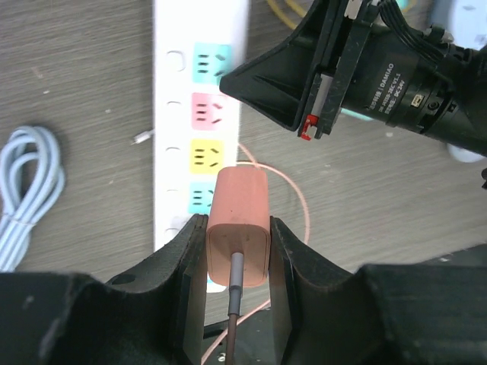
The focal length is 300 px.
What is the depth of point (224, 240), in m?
0.105
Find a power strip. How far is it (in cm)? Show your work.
Position in the image: (200, 36)
Opposite edges: (153, 124), (238, 125)
Apparent size = sqrt((238 - 153)^2 + (125 - 124)^2) = 85 px
Real size: about 7.8 cm
Distance = focal length * real size / apparent size = 300 * 7.8 / 85 = 27.5 cm
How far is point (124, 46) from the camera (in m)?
0.275
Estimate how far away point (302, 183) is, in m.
0.346
